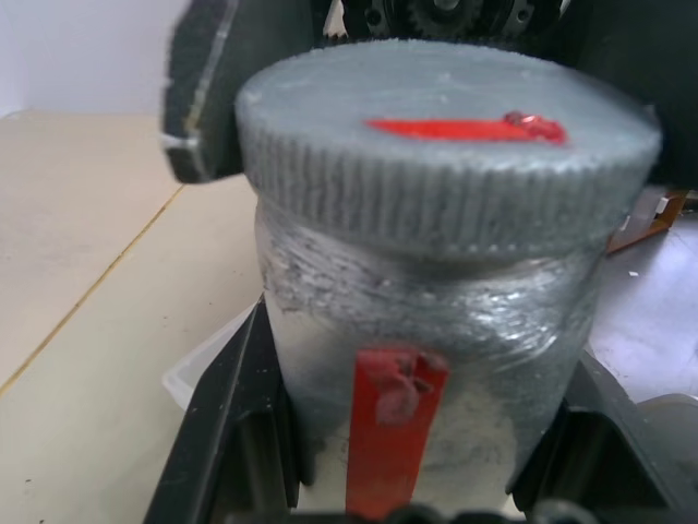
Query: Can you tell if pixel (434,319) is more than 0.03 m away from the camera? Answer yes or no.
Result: Yes.
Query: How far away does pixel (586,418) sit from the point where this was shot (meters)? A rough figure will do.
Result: 0.06 m.
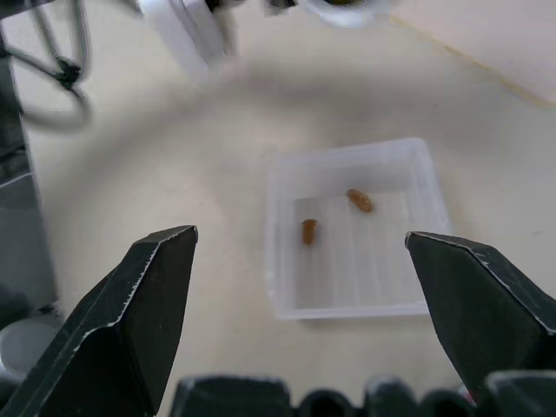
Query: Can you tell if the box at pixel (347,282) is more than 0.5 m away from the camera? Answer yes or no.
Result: No.
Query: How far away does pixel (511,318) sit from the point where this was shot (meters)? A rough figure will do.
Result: 0.06 m.
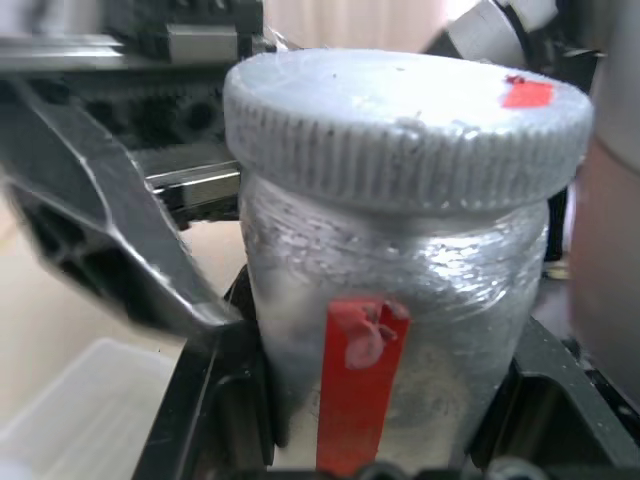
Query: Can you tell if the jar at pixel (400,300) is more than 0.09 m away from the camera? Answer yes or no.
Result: No.
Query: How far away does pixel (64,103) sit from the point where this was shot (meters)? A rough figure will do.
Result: 0.07 m.
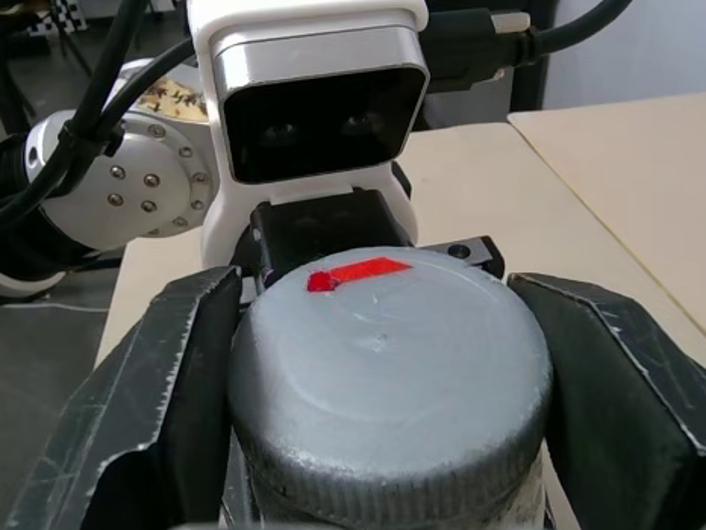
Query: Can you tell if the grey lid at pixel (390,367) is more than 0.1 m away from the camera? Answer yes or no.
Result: No.
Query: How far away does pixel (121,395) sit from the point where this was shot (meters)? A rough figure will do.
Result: 0.06 m.
